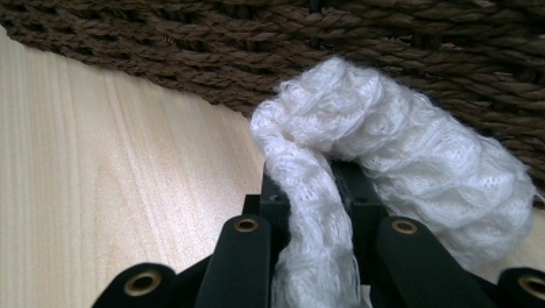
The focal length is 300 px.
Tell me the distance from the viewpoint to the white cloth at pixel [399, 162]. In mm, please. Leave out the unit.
77
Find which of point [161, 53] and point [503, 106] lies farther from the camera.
point [161, 53]
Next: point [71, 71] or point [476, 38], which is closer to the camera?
point [476, 38]
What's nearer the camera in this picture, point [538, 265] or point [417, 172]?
point [417, 172]
